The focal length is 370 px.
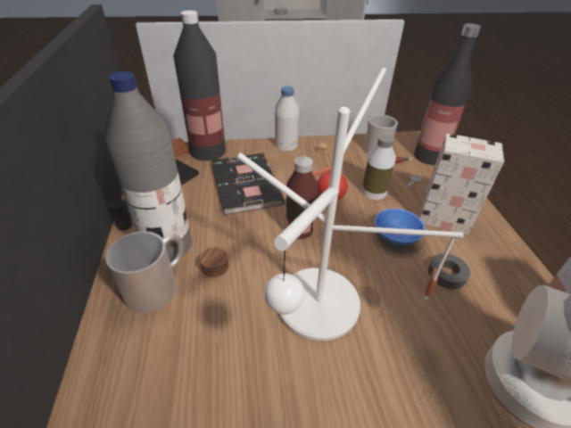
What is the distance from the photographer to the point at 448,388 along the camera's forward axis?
0.49m

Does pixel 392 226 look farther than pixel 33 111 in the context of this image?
Yes

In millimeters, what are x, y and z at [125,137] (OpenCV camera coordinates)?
(-213, -101, 490)

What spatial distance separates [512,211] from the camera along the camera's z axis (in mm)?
1905

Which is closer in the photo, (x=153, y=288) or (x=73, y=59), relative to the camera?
(x=153, y=288)

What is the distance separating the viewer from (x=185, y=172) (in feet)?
2.74

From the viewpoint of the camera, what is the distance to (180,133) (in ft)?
4.30

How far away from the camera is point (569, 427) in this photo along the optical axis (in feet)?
1.43

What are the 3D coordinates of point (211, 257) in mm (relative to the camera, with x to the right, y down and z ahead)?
(-124, 73, 624)

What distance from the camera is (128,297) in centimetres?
54.7

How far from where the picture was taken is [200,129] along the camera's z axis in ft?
2.72

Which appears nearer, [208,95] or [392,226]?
[392,226]

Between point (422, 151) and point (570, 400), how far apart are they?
0.58 meters

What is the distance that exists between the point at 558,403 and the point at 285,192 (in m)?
0.42

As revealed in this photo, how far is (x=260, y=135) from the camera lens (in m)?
1.36

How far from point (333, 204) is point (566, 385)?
34.1cm

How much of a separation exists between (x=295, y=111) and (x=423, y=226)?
0.40 metres
